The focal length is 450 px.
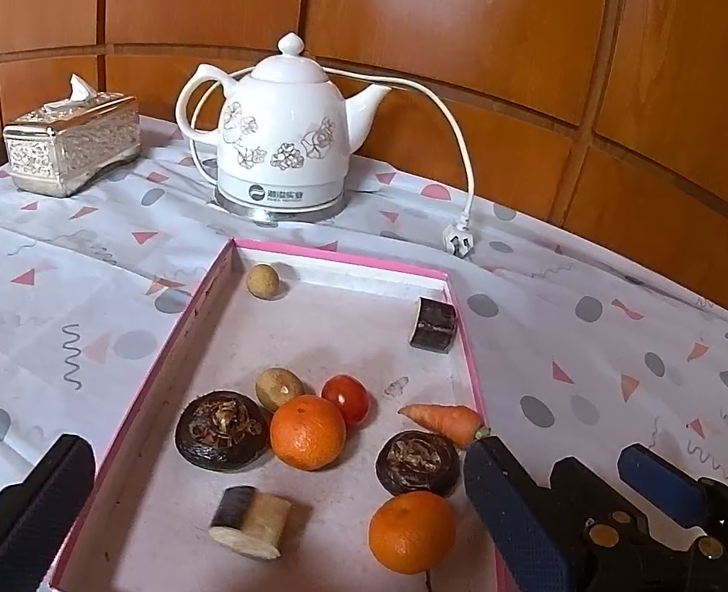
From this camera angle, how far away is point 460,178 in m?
0.562

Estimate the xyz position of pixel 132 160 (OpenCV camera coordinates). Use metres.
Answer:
(-0.319, -0.196, 0.545)

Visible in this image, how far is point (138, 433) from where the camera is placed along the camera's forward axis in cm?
19.8

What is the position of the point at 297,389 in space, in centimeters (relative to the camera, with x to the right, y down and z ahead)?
(-3.6, 5.2, 24.2)

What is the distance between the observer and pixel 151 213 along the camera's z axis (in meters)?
0.426

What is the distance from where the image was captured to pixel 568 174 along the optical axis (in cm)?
52.4

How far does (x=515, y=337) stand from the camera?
362 millimetres

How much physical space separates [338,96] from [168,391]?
345 mm

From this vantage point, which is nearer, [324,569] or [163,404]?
[324,569]

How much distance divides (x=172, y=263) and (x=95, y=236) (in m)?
0.103

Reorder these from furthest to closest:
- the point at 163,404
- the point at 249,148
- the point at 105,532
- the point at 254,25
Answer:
the point at 254,25 → the point at 249,148 → the point at 163,404 → the point at 105,532

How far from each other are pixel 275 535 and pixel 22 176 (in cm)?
53.6

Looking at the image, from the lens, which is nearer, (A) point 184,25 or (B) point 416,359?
(B) point 416,359

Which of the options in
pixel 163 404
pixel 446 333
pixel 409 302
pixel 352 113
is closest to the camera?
pixel 163 404

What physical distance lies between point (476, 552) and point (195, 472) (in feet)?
0.499

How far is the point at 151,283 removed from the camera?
32.6cm

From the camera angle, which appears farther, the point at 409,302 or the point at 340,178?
the point at 340,178

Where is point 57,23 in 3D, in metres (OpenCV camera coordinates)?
(-0.532, -0.519, 0.558)

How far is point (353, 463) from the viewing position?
0.231 metres

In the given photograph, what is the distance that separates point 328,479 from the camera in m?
0.218

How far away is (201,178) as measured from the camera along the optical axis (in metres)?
0.522

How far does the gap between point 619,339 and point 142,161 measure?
2.065 ft

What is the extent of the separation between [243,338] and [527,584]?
0.827 feet
